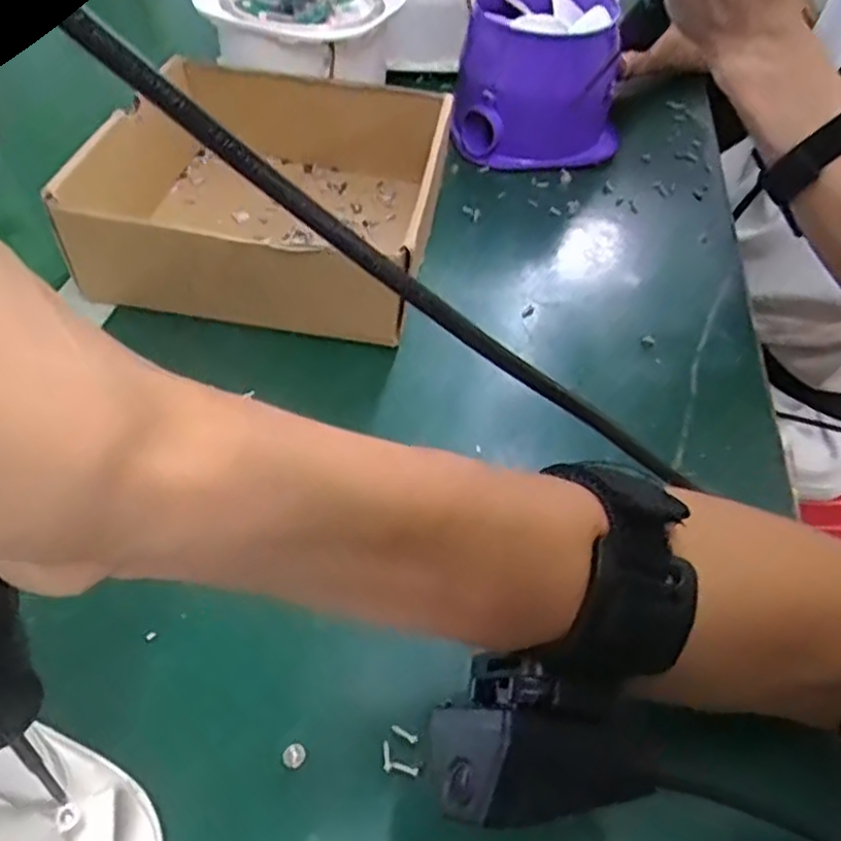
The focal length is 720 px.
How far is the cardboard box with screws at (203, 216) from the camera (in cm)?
47.1
